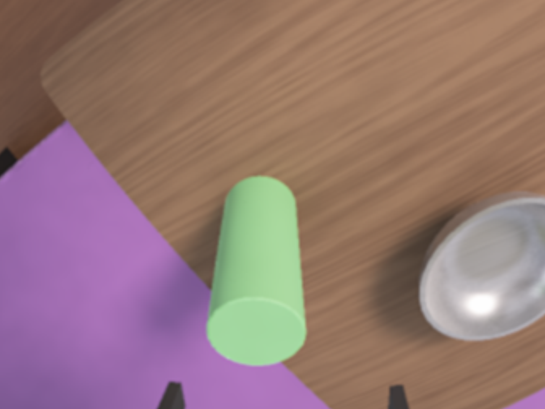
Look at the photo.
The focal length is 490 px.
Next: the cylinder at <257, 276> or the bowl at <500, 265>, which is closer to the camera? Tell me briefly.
Looks like the cylinder.
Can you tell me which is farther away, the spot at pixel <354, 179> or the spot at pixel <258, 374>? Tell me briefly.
The spot at pixel <258, 374> lies farther out.
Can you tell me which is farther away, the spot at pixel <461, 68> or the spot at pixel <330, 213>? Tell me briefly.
The spot at pixel <330, 213> is the farther one.
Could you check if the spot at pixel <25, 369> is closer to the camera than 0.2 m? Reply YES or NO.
NO
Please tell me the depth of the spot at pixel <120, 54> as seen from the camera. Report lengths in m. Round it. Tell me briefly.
0.20 m.
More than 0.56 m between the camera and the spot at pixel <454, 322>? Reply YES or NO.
NO
